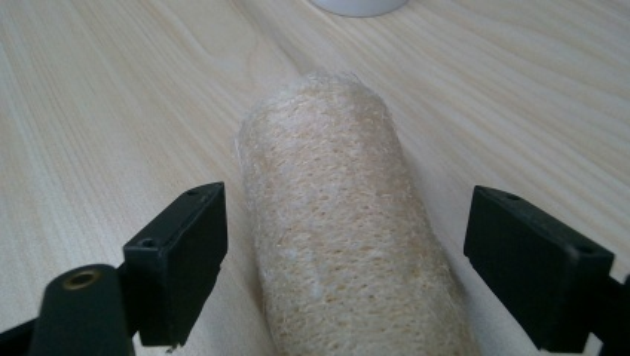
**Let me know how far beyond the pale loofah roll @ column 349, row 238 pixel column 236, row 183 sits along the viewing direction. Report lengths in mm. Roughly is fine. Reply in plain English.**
Depth-wise, pixel column 236, row 183 exceeds the pale loofah roll @ column 349, row 238 by 61 millimeters.

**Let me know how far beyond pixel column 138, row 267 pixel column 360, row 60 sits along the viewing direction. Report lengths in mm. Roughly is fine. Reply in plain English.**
Depth-wise, pixel column 360, row 60 exceeds pixel column 138, row 267 by 99 millimeters.

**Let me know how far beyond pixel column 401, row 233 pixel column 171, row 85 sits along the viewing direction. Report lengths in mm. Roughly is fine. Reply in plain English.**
Depth-wise, pixel column 171, row 85 exceeds pixel column 401, row 233 by 82 millimeters.

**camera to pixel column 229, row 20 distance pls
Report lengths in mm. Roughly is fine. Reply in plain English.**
From the lens, pixel column 229, row 20 is about 174 millimeters away.

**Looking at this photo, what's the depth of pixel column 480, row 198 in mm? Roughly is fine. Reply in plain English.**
From the viewpoint of this photo, pixel column 480, row 198 is 86 millimeters away.

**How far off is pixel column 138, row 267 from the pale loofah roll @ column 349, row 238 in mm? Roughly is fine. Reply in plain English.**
The direct distance between the pale loofah roll @ column 349, row 238 and pixel column 138, row 267 works out to 41 millimeters.

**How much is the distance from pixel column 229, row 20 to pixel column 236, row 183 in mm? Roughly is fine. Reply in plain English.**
As the crow flies, pixel column 229, row 20 to pixel column 236, row 183 is 100 millimeters.

